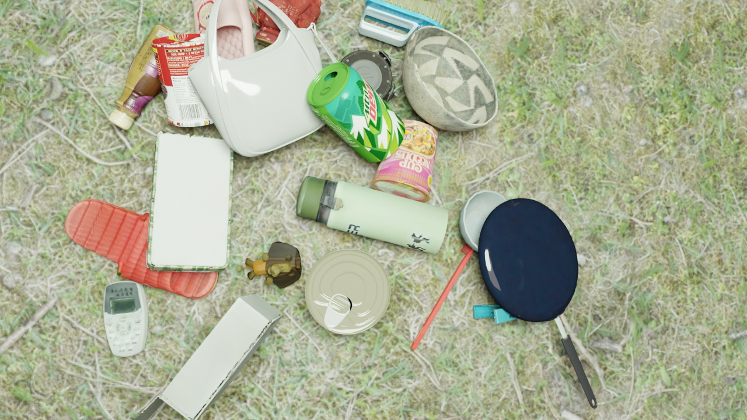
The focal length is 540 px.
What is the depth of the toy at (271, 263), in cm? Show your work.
Edge pixels: (238, 266), (301, 266)
True size across the view ≈ 9.6 cm
Apparent size = 301 − 238 = 63 px
Depth = focal length × true size / apparent size = 540 × 9.6 / 63 = 82.3 cm
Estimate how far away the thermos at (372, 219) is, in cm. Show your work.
Edge pixels: (297, 195), (445, 233)
True size across the view ≈ 23.8 cm
Apparent size = √((445 − 297)² + (233 − 195)²) = 153 px
Depth = focal length × true size / apparent size = 540 × 23.8 / 153 = 84.0 cm
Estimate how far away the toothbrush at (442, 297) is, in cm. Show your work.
Edge pixels: (469, 246), (415, 349)
True size across the view ≈ 19.0 cm
Apparent size = √((469 − 415)² + (349 − 246)²) = 116 px
Depth = focal length × true size / apparent size = 540 × 19.0 / 116 = 88.4 cm
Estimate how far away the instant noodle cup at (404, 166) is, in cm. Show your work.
Edge pixels: (418, 120), (398, 196)
True size across the view ≈ 12.2 cm
Apparent size = √((418 − 398)² + (196 − 120)²) = 79 px
Depth = focal length × true size / apparent size = 540 × 12.2 / 79 = 83.4 cm
